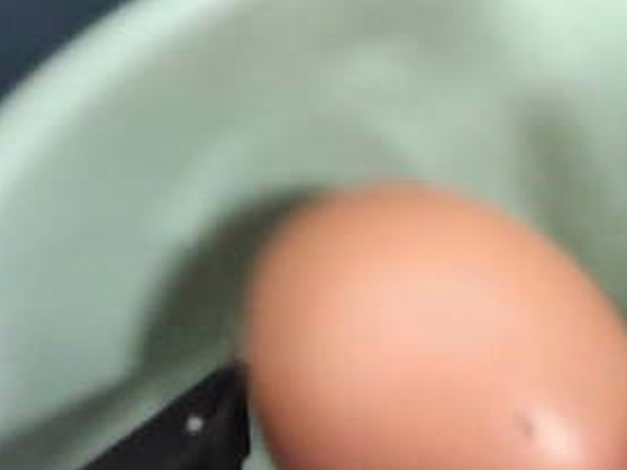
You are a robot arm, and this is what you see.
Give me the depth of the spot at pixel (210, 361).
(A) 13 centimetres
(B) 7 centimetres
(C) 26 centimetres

A

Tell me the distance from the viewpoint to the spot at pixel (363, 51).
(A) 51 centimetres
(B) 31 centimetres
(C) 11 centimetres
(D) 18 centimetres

C

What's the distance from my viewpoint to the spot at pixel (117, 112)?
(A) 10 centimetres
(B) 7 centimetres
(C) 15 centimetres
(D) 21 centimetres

A

